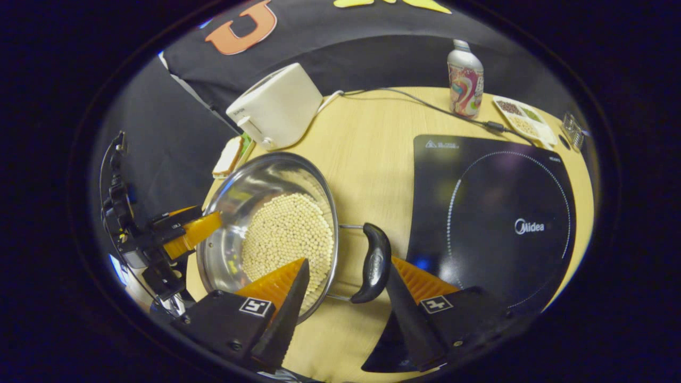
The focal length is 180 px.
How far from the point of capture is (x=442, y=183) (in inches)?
6.51

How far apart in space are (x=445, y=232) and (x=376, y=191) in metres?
0.12

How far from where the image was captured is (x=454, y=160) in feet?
0.56

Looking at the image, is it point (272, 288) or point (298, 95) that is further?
point (298, 95)

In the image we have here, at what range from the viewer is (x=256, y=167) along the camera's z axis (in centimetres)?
23.8

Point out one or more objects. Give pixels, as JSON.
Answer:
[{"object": "cooktop", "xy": [495, 212]}]

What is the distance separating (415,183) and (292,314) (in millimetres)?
182

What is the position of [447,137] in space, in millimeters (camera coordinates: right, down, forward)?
(141, -87, 186)

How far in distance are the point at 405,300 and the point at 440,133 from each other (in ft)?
0.94

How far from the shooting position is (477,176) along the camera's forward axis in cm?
14.8

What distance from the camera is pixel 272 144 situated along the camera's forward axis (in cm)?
35.2

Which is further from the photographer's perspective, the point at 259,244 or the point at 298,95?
the point at 298,95

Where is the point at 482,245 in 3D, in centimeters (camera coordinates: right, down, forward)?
(13.7, 5.6, 11.7)

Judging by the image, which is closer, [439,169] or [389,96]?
[439,169]

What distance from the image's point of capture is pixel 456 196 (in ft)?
0.50

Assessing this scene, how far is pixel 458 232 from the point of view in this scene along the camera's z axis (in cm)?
13.7

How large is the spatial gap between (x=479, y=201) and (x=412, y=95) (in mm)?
335

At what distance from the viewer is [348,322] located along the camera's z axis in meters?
0.16
